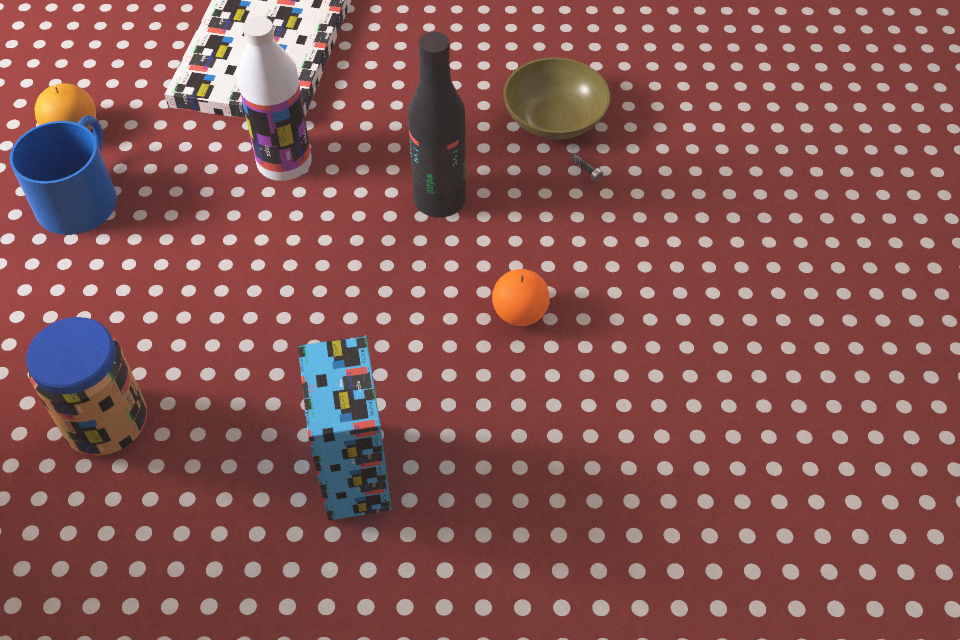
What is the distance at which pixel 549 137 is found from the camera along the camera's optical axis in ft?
4.374

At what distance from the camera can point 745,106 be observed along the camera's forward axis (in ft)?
4.591

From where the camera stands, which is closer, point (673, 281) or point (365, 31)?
point (673, 281)

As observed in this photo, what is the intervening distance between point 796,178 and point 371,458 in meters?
0.638

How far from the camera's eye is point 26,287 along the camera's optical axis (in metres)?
1.237

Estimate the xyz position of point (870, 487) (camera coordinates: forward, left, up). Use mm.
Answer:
(1104, -376, -161)

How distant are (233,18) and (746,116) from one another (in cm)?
65.4

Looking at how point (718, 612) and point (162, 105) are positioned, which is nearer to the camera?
point (718, 612)

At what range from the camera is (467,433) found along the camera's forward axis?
1.136 meters

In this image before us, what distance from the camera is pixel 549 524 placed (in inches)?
42.52

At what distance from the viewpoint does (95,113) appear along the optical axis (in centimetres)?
134.9

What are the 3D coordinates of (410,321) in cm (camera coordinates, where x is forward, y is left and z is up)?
(121.3, 7.4, -0.2)

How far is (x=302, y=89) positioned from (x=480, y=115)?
21.7 centimetres

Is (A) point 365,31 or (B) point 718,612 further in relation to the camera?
(A) point 365,31

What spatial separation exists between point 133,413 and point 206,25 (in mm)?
576

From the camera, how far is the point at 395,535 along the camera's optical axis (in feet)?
3.520

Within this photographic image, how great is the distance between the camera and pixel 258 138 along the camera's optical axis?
1.277m

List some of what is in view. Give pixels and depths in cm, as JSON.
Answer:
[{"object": "box", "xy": [344, 427], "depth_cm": 95.4}, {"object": "mug", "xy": [60, 159], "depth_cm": 130.3}]
